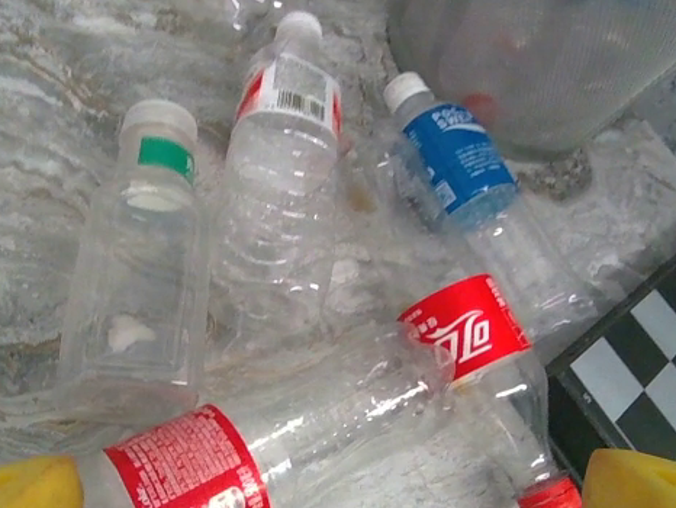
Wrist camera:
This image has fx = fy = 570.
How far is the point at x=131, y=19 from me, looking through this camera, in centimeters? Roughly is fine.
39 centimeters.

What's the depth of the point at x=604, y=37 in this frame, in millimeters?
Around 402 millimeters.

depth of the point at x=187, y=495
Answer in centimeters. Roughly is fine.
I'd say 20 centimeters.

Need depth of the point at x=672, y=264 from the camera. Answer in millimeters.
Roughly 440 millimeters from the viewpoint.

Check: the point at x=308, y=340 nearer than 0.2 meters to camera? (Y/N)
N

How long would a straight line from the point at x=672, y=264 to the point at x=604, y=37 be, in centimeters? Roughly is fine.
About 18 centimeters.

